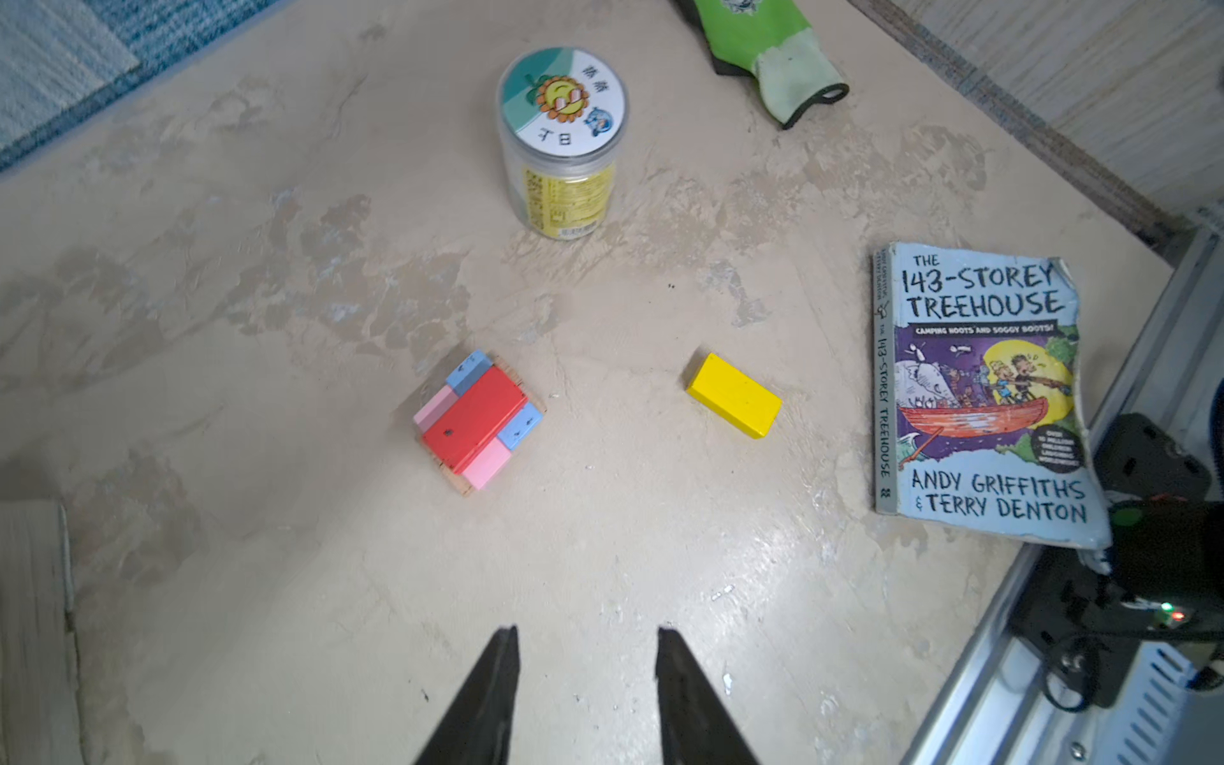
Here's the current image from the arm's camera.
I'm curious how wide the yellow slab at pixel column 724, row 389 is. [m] About 0.03m across.
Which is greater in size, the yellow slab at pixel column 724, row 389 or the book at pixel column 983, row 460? It'd be the book.
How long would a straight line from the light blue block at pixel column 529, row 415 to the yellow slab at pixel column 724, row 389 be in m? Around 0.14m, point to point.
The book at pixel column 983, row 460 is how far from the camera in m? 0.30m, roughly.
